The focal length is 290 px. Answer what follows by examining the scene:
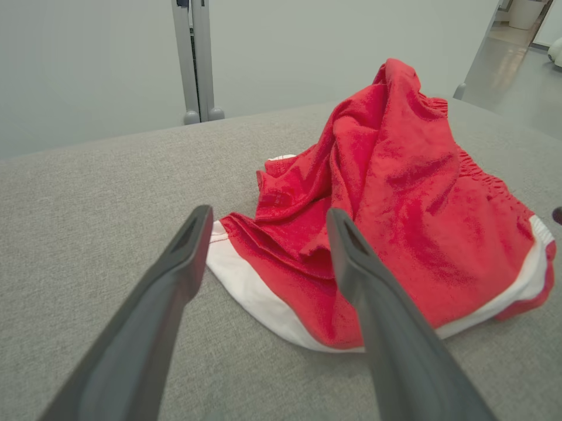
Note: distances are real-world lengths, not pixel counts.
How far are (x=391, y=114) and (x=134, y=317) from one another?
0.566 ft

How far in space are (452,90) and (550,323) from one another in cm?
114.6

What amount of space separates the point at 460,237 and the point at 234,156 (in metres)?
0.22

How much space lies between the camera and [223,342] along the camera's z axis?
16.6 cm

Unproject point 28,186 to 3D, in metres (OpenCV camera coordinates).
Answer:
(-0.239, -0.023, 0.249)

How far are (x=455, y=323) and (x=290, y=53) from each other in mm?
744

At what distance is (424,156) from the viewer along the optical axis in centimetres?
17.4

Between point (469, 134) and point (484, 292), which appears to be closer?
point (484, 292)

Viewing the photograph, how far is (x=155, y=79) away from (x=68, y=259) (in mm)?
556

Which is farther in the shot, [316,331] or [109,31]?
[109,31]

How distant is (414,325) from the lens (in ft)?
0.21

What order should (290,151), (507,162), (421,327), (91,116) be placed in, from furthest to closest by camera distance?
(91,116) > (507,162) > (290,151) > (421,327)

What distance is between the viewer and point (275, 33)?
0.69 meters

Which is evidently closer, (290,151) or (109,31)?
(290,151)

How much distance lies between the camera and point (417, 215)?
166mm

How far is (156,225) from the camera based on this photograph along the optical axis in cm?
22.3

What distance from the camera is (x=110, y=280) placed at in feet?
0.60

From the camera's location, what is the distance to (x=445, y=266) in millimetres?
160

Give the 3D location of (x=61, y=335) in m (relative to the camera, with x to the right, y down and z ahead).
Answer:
(-0.127, 0.073, 0.155)

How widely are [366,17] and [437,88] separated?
1.482ft

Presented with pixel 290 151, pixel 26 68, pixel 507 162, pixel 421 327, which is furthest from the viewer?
pixel 26 68

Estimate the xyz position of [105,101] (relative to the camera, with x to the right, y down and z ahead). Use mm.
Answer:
(-386, -241, 591)

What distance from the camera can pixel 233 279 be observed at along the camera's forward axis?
18.8cm
